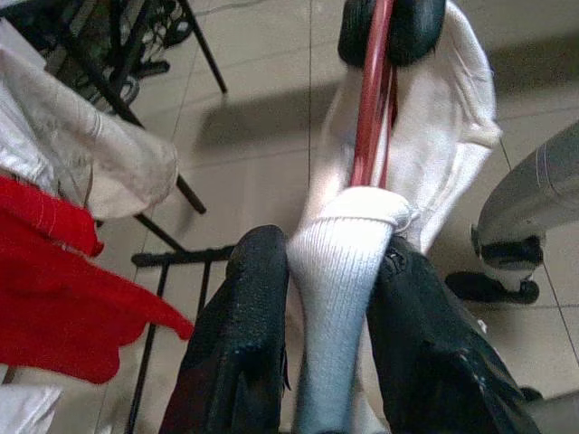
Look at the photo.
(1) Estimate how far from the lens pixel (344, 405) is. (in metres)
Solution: 0.076 metres
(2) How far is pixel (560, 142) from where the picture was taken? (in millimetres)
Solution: 392 millimetres
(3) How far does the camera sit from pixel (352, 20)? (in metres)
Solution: 0.108 metres
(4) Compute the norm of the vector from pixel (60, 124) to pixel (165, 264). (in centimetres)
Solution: 57.7 centimetres
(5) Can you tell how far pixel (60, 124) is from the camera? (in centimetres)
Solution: 58.6 centimetres
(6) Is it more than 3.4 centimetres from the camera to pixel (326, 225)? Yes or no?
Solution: yes
